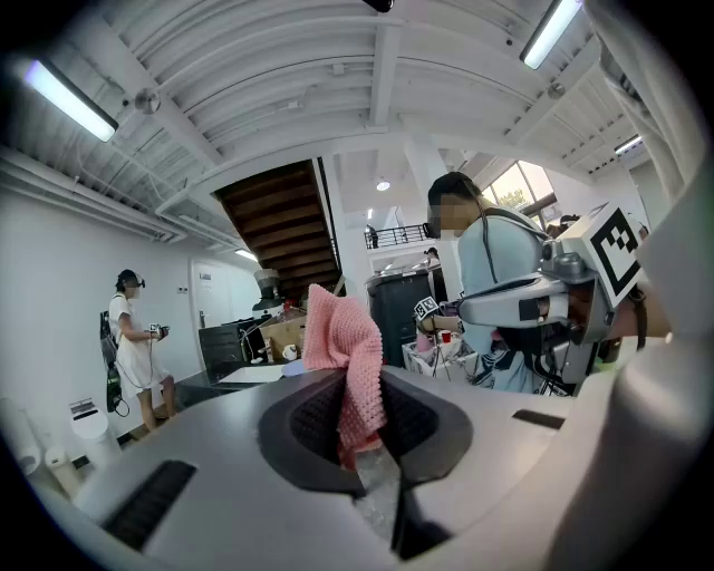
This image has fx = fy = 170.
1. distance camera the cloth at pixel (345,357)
Roughly 4 inches
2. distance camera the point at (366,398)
Roughly 4 inches
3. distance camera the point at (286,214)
Roughly 85 inches
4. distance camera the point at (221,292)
Roughly 121 inches
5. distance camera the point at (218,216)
Roughly 78 inches
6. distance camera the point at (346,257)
Roughly 55 inches
